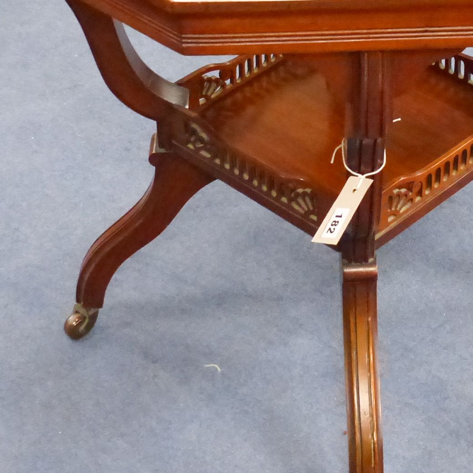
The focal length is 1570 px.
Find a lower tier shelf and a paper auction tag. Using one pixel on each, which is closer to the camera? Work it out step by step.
Lower tier shelf: at (308, 124), depth ≈ 173.5 cm
Paper auction tag: at (343, 209), depth ≈ 153.3 cm
Compare the depths: 153.3 < 173.5
Answer: paper auction tag
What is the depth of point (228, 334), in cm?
189.2
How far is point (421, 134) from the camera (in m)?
1.72
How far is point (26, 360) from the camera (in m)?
1.85
